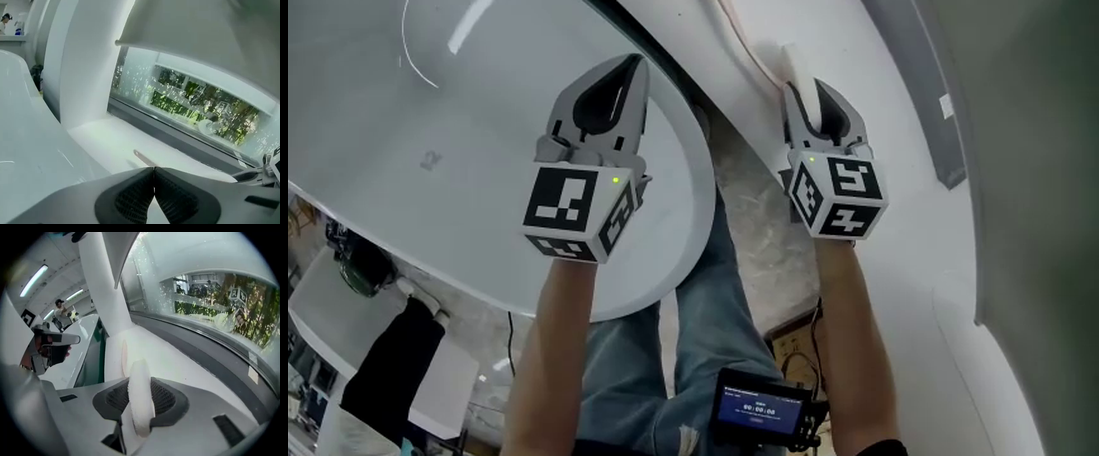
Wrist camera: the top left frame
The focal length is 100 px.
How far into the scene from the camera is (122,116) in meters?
0.492

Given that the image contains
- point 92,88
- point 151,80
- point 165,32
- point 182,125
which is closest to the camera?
point 165,32

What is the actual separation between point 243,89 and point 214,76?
0.196 metres

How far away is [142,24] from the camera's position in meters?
0.274

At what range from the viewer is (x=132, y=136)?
0.390m

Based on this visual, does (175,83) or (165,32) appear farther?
(175,83)

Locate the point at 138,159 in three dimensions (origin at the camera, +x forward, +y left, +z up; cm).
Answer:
(29.1, 0.7, -14.3)

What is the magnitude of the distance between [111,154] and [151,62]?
596 mm

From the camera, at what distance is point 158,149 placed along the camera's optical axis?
358mm

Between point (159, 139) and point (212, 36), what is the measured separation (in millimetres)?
398

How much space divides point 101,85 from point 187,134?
41.3 cm

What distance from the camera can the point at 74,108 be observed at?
0.322 m

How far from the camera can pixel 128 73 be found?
2.342 ft

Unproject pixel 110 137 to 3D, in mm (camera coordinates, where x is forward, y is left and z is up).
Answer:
(352, 105, -90)

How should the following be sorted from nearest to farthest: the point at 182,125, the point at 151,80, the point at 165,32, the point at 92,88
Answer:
the point at 165,32 → the point at 92,88 → the point at 182,125 → the point at 151,80

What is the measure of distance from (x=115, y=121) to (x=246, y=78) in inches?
19.20

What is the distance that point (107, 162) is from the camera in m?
0.252

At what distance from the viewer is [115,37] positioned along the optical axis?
325 millimetres

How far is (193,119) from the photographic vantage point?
0.619 meters

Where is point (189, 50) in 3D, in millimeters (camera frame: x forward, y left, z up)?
(224, -124, 163)

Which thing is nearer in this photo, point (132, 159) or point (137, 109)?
point (132, 159)

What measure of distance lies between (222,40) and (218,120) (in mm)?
520
